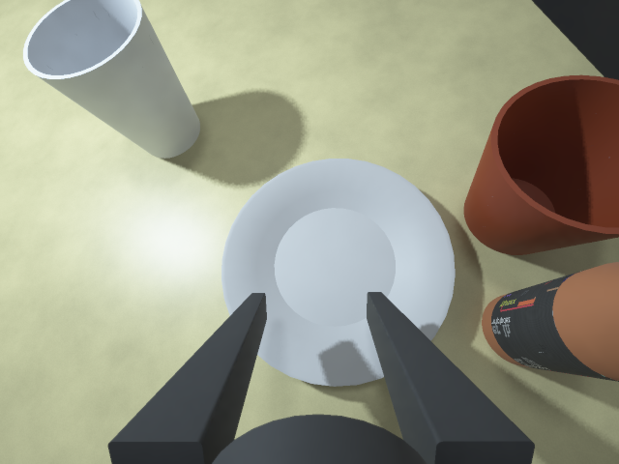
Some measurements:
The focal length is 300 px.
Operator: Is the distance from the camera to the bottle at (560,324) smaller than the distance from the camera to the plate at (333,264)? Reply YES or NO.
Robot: YES.
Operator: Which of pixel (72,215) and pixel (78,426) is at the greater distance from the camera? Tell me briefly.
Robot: Farther: pixel (72,215)
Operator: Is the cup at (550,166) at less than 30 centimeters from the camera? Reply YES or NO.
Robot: YES.
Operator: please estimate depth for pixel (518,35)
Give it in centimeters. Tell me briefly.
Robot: The depth is 27.7 centimeters.
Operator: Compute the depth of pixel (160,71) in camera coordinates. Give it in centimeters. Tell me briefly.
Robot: 21.8 centimeters or so.
